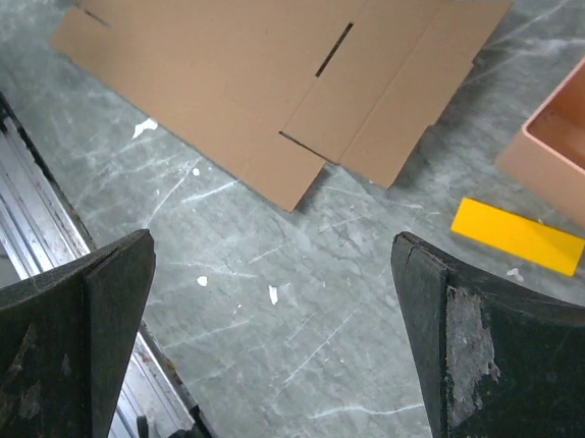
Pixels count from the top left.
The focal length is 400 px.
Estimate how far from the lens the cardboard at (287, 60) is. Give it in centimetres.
38.7 centimeters
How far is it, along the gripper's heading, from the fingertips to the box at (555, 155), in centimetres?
8.2 centimeters
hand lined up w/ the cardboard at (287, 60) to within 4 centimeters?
No
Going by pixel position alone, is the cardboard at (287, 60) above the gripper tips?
Yes
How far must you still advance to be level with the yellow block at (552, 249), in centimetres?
6.9 centimeters
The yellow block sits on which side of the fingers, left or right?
Right
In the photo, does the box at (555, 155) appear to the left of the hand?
No
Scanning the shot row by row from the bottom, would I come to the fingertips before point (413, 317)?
No
